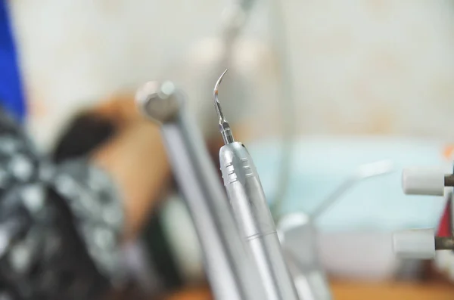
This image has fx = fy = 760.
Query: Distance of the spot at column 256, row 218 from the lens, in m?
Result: Approximately 0.195 metres.
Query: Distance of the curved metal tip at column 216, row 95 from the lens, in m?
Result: Approximately 0.218 metres.
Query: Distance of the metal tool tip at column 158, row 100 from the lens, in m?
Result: Approximately 0.244 metres.
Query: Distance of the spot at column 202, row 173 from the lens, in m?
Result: Approximately 0.233 metres.
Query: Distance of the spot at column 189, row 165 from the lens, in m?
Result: Approximately 0.235 metres.
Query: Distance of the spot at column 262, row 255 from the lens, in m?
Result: Approximately 0.195 metres.
